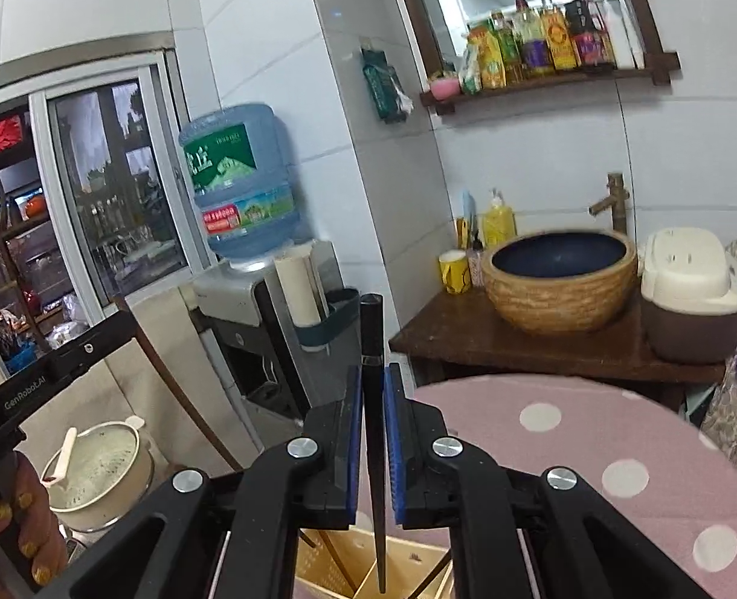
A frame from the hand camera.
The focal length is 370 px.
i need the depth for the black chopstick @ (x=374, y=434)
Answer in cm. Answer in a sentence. From the viewpoint of this photo, the black chopstick @ (x=374, y=434) is 12.3 cm away.
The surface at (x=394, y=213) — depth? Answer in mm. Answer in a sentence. From the lens, the surface at (x=394, y=213) is about 952 mm away.
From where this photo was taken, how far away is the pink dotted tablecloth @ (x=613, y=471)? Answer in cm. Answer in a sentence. The pink dotted tablecloth @ (x=613, y=471) has a depth from the camera of 39.3 cm.
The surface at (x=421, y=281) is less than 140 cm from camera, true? Yes
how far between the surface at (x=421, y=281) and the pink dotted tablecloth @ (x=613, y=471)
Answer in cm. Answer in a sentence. The surface at (x=421, y=281) and the pink dotted tablecloth @ (x=613, y=471) sit about 74.9 cm from each other.
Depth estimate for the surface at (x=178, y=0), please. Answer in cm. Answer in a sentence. The range from the camera to the surface at (x=178, y=0) is 82.5 cm.
